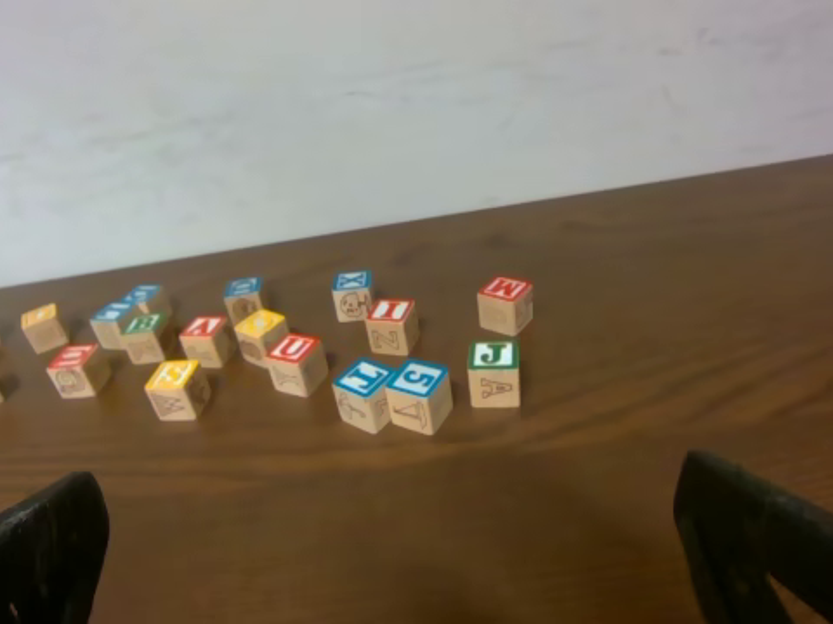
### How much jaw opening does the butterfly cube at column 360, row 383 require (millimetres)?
~33 mm

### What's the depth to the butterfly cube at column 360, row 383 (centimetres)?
~34.4 cm

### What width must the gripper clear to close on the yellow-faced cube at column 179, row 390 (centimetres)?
~4.3 cm

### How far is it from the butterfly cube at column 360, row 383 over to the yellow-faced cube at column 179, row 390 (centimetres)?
~12.5 cm

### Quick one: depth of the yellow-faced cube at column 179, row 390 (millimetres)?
~374 mm

